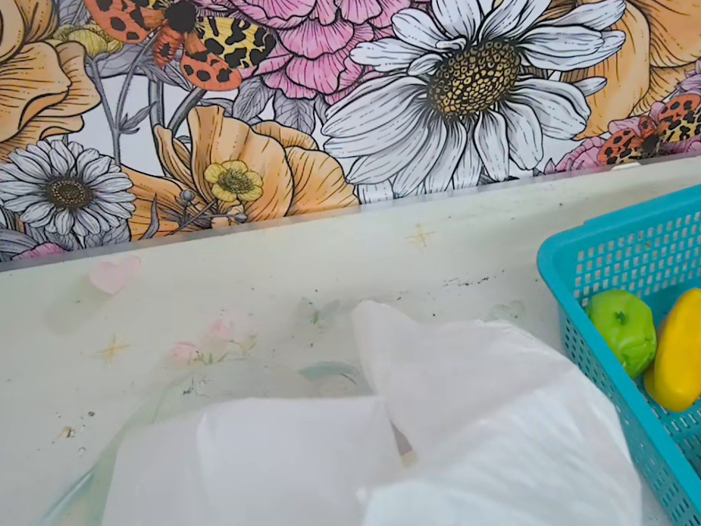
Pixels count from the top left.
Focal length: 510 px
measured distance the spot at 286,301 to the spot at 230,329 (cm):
6.0
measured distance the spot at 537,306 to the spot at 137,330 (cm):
40.2
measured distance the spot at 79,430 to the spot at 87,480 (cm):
4.6
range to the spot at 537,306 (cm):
50.3
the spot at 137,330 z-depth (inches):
21.4
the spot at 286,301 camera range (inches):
21.5
